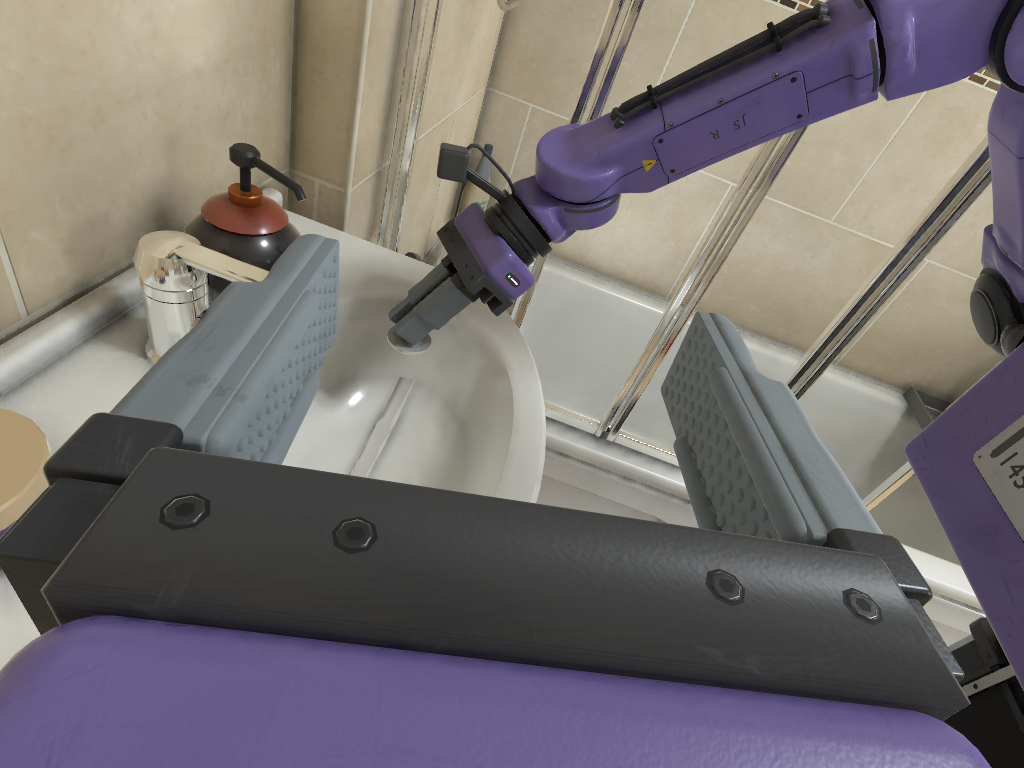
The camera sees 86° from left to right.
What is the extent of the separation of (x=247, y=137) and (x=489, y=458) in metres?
0.45

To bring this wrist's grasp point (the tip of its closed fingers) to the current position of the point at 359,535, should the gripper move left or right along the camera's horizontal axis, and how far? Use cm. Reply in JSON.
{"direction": "left", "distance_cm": 1.7}

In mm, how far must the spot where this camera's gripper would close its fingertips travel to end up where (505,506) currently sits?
91

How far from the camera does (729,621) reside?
6.1cm

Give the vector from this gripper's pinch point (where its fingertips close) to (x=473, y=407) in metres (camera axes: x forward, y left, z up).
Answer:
(0.473, 0.044, -0.044)

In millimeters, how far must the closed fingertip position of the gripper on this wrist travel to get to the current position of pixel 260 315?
68

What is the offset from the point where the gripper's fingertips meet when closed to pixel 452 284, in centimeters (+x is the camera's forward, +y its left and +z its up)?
(35.1, 5.5, 7.3)

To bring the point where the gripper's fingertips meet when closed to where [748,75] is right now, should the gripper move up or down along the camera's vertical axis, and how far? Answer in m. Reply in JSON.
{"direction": "up", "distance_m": 0.207}

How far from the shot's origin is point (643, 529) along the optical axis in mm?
70

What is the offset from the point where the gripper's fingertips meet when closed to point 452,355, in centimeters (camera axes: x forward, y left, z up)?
(49.9, 7.1, 1.6)

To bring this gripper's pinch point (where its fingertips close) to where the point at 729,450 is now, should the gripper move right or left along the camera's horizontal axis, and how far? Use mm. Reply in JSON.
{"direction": "right", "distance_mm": 47}

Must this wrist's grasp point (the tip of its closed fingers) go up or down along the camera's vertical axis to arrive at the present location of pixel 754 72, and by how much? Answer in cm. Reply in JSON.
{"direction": "up", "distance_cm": 20.8}

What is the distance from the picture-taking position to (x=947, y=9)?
0.36 m

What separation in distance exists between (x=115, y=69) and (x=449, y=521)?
1.726 feet

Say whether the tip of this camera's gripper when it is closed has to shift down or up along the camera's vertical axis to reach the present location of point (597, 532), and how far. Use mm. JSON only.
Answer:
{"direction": "down", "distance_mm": 36}

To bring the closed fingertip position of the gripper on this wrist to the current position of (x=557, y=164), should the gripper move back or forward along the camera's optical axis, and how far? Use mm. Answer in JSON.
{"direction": "forward", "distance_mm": 306}

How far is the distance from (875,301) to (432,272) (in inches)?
25.38

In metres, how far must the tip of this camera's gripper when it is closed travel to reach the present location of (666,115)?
0.35

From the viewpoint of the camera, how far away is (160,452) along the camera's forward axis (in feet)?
0.21

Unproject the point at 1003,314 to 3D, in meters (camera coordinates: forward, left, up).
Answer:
(0.522, -0.466, 0.066)
